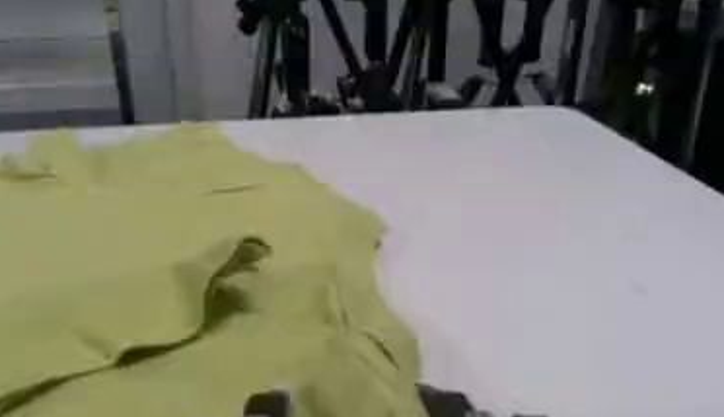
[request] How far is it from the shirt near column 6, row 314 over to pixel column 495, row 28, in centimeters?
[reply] 114.7cm
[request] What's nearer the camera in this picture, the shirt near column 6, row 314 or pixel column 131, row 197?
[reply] the shirt near column 6, row 314
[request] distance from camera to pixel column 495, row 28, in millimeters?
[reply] 1272mm
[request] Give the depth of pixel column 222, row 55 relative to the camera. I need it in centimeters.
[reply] 150.3cm
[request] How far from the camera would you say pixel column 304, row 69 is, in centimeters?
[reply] 102.9cm
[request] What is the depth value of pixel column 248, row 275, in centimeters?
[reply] 31.3cm
